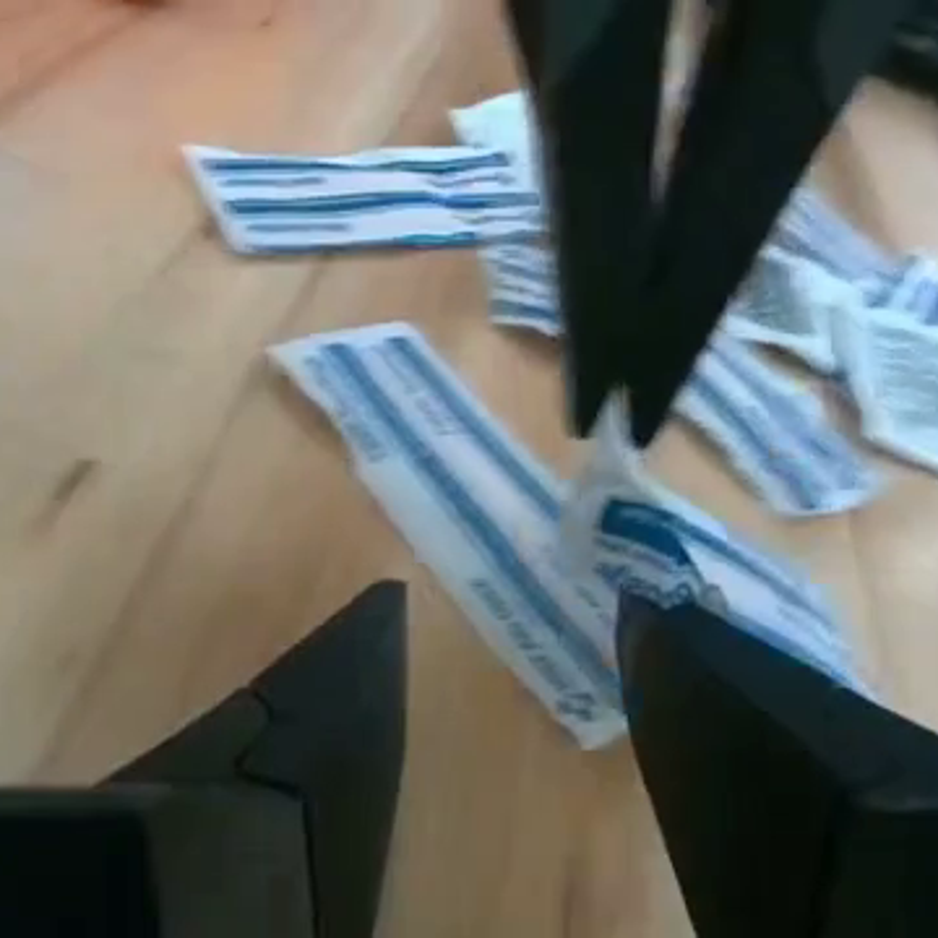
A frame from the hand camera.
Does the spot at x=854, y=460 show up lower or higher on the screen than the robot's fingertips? In the shot, the spot at x=854, y=460 appears higher than the robot's fingertips.
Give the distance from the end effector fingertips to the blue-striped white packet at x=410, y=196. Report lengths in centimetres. The fingertips are 13.2 centimetres from the blue-striped white packet at x=410, y=196.
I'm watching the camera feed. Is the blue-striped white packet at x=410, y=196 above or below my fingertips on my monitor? The blue-striped white packet at x=410, y=196 appears above the fingertips in the photo.
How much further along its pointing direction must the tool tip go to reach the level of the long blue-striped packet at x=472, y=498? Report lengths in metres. 0.040 metres forward.
